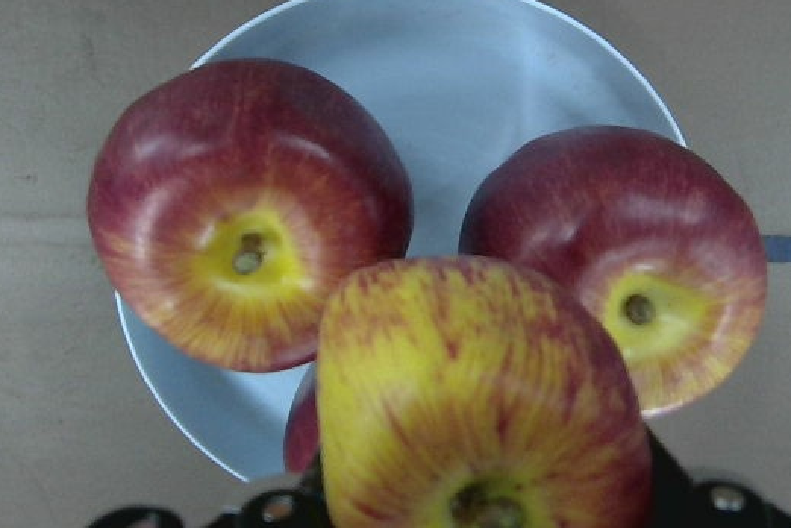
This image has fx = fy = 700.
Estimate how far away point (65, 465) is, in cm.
25.0
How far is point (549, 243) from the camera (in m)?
0.163
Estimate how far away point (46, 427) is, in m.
0.245
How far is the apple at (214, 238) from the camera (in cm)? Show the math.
Physical size ≈ 7.1 cm
Endpoints: (143, 318), (345, 92)
Size in pixels = √((345 - 143)² + (318 - 92)²) = 303 px
Depth = focal length · physical size / size in pixels = 700 · 7.1 / 303 = 16.4 cm
